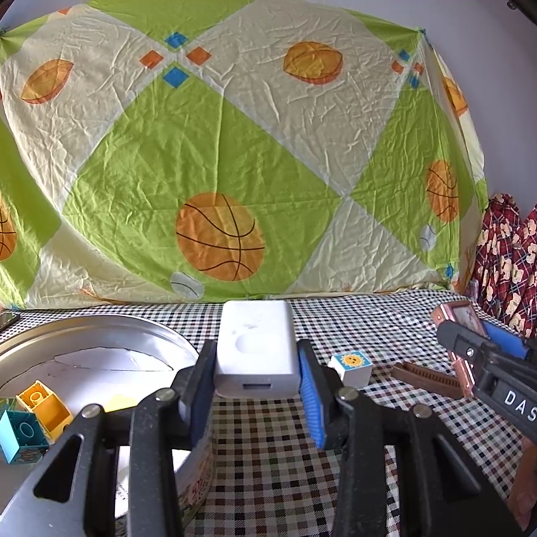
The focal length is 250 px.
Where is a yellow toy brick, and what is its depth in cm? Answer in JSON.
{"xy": [56, 411], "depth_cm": 14.4}
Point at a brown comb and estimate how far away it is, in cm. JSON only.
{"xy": [428, 379], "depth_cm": 22.5}
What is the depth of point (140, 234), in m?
0.402
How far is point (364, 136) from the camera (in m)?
0.419
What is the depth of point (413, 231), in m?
0.497
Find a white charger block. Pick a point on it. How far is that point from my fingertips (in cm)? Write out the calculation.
Where the fingertips would meet: at (256, 348), depth ≈ 13.1 cm
White charger block: at (258, 357), depth ≈ 10.5 cm
Forward = object depth − fingertip depth = 10.5 − 13.1 = -2.6 cm
Right of the fingertips ≈ 0.1 cm
Down from the fingertips ≈ -0.3 cm
Straight-line distance = √(forward² + right² + down²) = √((-2.6)² + 0.1² + (-0.3)²) = 2.6 cm
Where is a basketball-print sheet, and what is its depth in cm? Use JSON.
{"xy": [134, 150], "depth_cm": 35.0}
